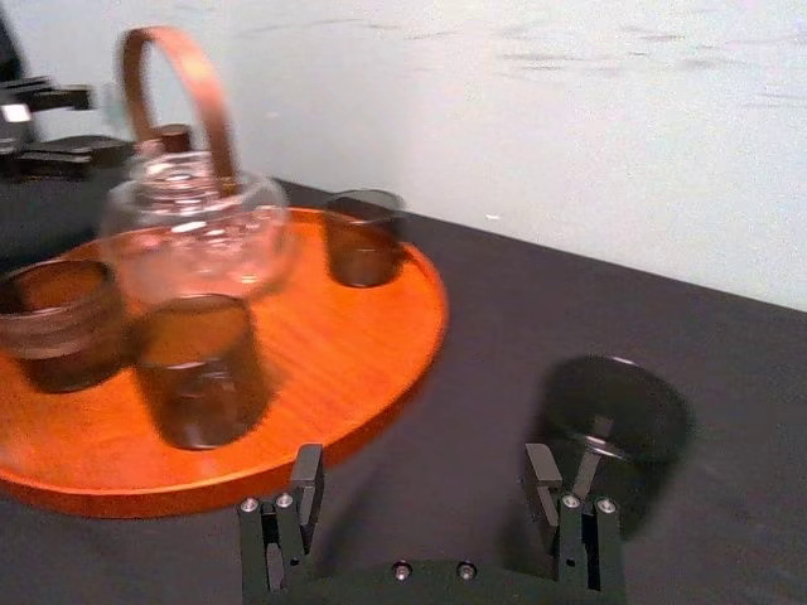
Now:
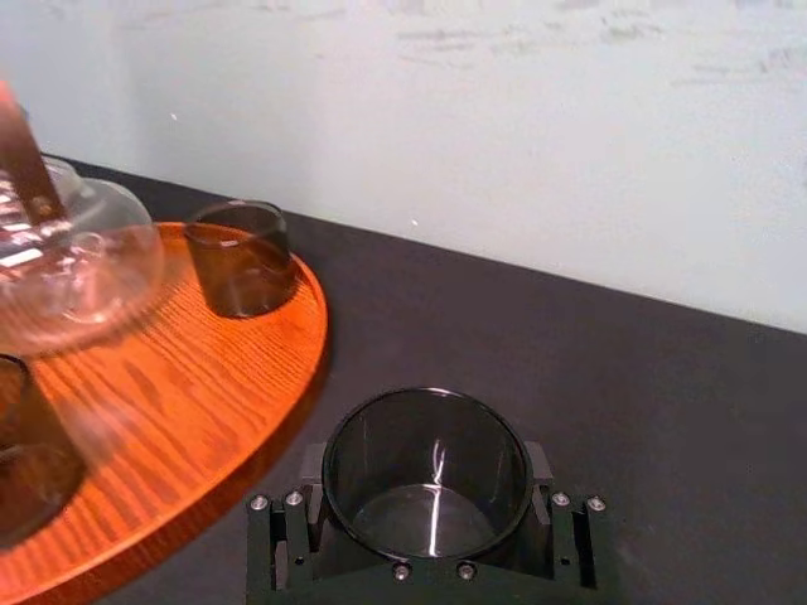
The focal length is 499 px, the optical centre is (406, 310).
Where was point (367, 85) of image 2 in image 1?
[464, 96]
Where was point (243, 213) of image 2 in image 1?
[368, 199]
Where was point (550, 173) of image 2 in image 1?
[624, 177]
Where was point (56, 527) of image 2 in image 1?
[263, 432]
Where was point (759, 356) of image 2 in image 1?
out of view
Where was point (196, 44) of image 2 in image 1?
[303, 54]
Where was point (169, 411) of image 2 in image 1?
[324, 355]
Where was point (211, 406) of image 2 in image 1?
[357, 353]
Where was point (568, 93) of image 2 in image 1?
[646, 110]
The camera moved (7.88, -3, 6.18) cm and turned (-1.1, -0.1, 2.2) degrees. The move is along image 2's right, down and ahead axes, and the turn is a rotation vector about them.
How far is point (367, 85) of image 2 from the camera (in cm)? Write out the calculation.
Match in image 1: (464, 96)
Lens distortion: small
With the camera's turn undone = (464, 96) rotated by (1.1, 0.1, -2.2) degrees = (457, 82)
Shift in x = 457 - 367 = 90 px
Pixels from centre = 457 - 406 = 51 px
Depth = (focal length × move right - pixels from centre × move ahead) / shift = (499 × 7.88 - 51 × 6.18) / 90 = (3932.12 - 315.18) / 90 = 3616.94 / 90 = 40.2 cm
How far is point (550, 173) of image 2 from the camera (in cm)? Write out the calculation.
Match in image 1: (624, 177)
Lens distortion: small
With the camera's turn undone = (624, 177) rotated by (1.1, 0.1, -2.2) degrees = (621, 158)
Shift in x = 621 - 550 = 71 px
Pixels from centre = 621 - 406 = 215 px
Depth = (focal length × move right - pixels from centre × move ahead) / shift = (499 × 7.88 - 215 × 6.18) / 71 = (3932.12 - 1328.7) / 71 = 2603.42 / 71 = 36.7 cm
